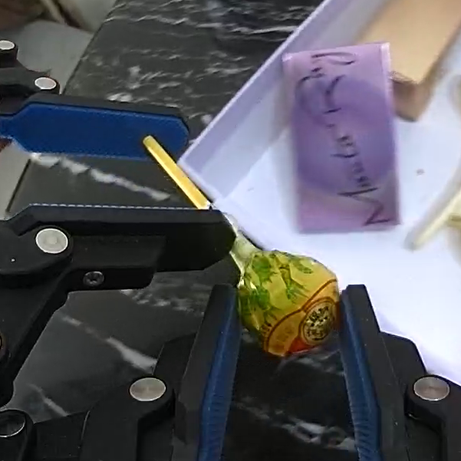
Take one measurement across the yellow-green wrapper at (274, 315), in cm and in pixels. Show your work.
Physical span ≈ 2.6 cm
Edges: (263, 351), (295, 254)
Span in pixels = √((295 − 263)² + (351 − 254)²) = 102 px
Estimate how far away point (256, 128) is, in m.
0.254
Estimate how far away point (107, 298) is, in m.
0.260
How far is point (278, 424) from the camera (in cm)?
21.2
